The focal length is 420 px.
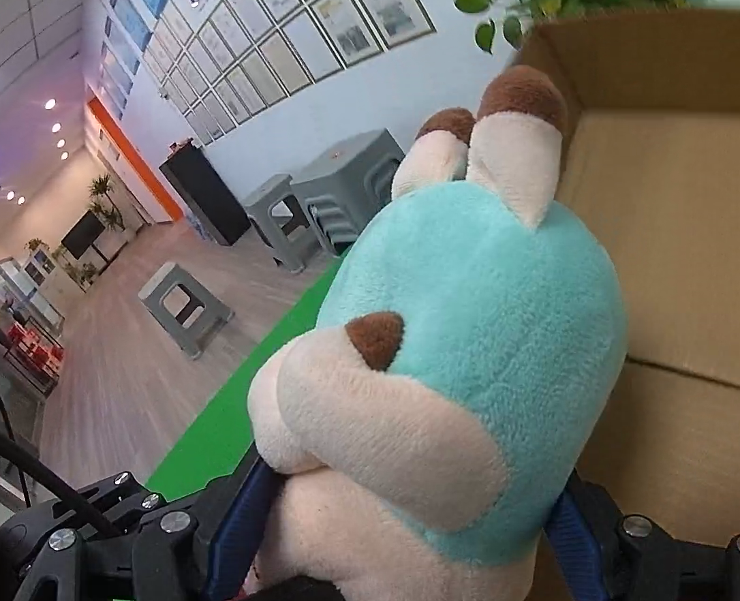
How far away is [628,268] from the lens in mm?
170

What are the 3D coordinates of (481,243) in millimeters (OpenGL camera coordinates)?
(25, 13, -91)

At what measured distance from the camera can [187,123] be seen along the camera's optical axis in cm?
298.7

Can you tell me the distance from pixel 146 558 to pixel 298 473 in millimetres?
45

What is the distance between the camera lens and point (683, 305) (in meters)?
0.14

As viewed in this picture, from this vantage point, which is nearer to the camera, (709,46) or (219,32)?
(709,46)

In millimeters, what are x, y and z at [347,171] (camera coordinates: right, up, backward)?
(-77, 413, -1294)

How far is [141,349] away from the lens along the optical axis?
2.83m

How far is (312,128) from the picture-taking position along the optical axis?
202.8 centimetres

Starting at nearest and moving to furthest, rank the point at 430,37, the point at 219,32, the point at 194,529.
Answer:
the point at 194,529 < the point at 430,37 < the point at 219,32

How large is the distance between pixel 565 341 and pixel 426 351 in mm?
31

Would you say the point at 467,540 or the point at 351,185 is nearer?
the point at 467,540

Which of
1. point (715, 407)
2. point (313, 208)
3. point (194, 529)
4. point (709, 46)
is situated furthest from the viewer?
point (313, 208)

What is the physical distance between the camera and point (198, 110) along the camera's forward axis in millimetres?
2720

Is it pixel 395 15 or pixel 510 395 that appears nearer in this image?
pixel 510 395

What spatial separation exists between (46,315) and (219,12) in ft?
19.03

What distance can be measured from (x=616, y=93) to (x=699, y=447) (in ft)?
0.74

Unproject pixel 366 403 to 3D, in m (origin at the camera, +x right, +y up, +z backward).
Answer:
(-0.001, -0.020, -0.080)

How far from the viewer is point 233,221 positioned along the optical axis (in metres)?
3.37

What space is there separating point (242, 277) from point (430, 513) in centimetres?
274.9

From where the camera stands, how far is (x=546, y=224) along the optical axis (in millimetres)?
91

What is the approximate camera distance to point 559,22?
20.8cm

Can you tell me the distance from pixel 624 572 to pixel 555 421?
3.8 cm
